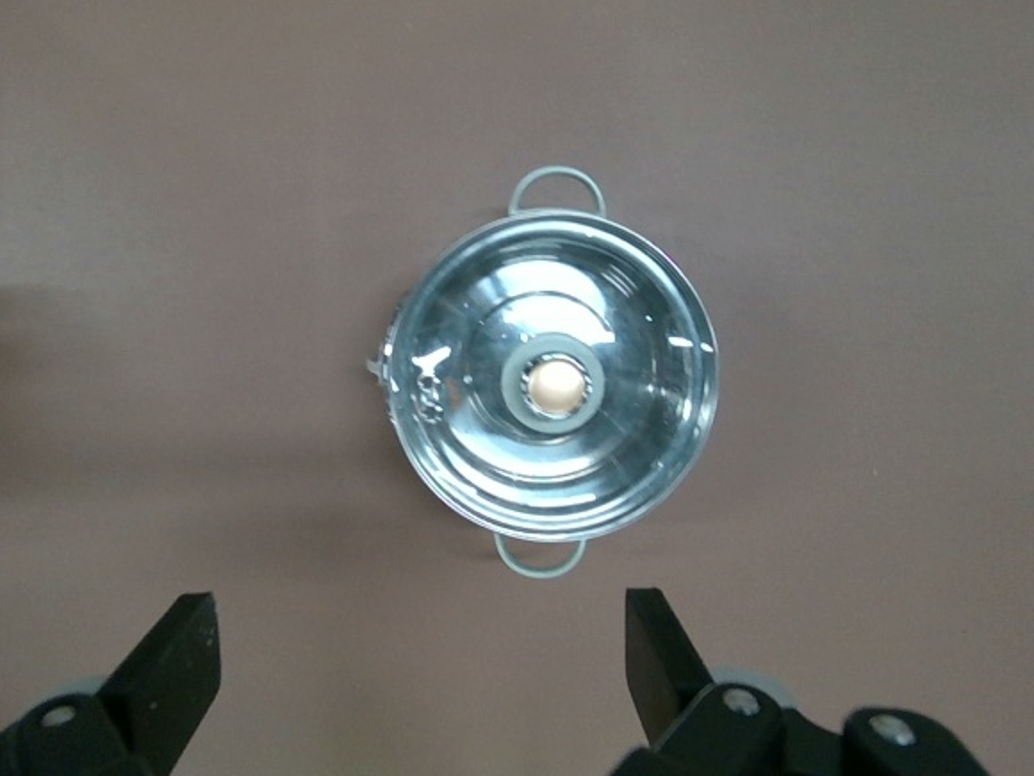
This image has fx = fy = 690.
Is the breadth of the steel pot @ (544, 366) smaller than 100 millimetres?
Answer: no
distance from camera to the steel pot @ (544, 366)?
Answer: Its depth is about 17.9 inches.
